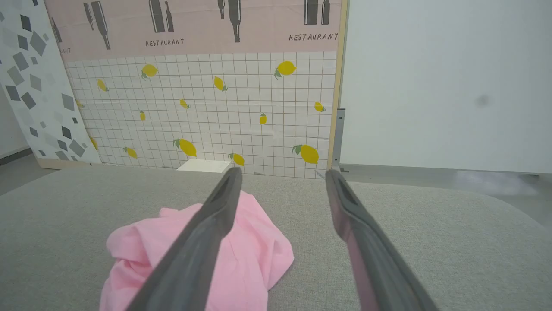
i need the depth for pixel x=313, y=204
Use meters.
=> 0.358 meters
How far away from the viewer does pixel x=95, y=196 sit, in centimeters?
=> 39.3 centimeters
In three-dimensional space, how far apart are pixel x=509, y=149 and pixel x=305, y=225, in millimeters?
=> 1189 millimeters
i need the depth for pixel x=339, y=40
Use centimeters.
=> 74.2 centimeters
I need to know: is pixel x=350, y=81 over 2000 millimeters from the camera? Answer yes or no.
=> no
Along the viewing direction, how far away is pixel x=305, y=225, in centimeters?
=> 30.8 centimeters
